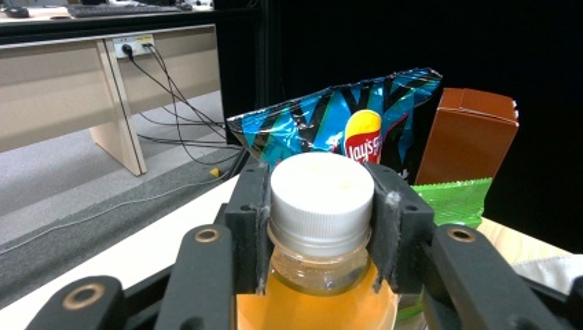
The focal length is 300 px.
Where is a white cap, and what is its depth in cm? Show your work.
Location: (322, 184)
Opposite edges: (272, 203), (372, 206)
Apparent size = sqrt((372 - 272)**2 + (206 - 203)**2) = 100 px
Physical size ~ 2.6 cm
Distance from the camera = focal length * physical size / apparent size = 300 * 2.6 / 100 = 7.8 cm
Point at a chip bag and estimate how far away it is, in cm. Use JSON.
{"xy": [348, 120], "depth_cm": 20.8}
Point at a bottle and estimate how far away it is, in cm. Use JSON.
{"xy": [321, 296], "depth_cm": 7.5}
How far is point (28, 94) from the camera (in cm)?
108.5
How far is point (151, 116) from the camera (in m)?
2.12
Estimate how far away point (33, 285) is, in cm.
105.1
